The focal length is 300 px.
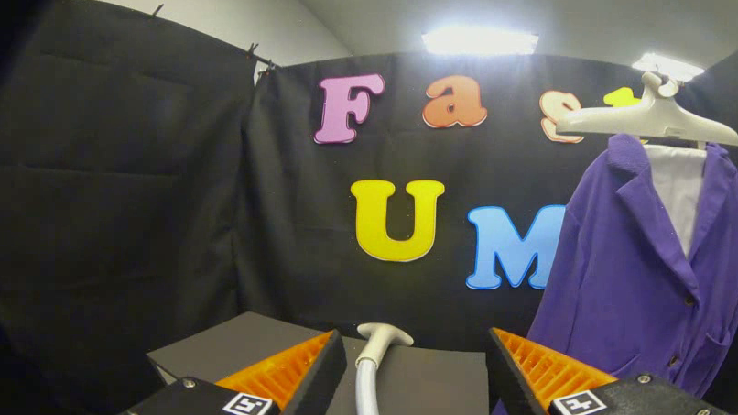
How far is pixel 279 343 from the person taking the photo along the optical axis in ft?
1.576

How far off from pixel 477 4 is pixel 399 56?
1711 millimetres

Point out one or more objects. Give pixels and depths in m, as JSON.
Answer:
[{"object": "jacket", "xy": [645, 278], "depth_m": 0.256}]

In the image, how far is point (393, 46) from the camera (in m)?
2.730

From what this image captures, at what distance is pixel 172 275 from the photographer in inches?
29.73

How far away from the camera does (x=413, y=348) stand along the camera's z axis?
0.467 metres

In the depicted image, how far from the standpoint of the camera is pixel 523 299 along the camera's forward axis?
0.807 meters

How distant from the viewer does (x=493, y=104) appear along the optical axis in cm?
90.9

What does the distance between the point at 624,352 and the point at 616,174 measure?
0.293 meters

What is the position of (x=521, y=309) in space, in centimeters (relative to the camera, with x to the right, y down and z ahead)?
(46.7, 37.2, 80.4)

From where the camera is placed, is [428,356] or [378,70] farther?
[378,70]

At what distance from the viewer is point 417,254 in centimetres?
91.5

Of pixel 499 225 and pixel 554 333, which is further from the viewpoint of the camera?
pixel 499 225

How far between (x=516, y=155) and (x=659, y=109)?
0.594 metres

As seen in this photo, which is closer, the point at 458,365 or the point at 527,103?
the point at 458,365

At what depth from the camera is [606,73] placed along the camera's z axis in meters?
0.798

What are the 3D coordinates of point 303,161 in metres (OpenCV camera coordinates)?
(-0.224, -0.175, 0.986)

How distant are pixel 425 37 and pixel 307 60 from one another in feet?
4.513
